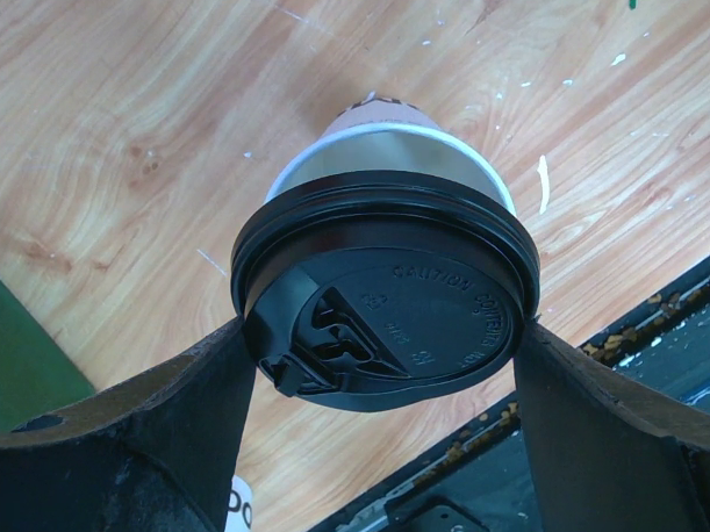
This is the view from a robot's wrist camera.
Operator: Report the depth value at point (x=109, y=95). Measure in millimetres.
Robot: approx. 258 mm
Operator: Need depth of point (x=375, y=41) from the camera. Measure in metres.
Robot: approx. 0.240 m
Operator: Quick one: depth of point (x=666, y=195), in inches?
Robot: approx. 10.7 in
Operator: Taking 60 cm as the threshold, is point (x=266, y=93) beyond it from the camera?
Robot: nope
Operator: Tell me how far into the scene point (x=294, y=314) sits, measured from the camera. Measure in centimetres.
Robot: approx. 12.7 cm
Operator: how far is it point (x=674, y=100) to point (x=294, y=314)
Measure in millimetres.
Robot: approx. 237 mm
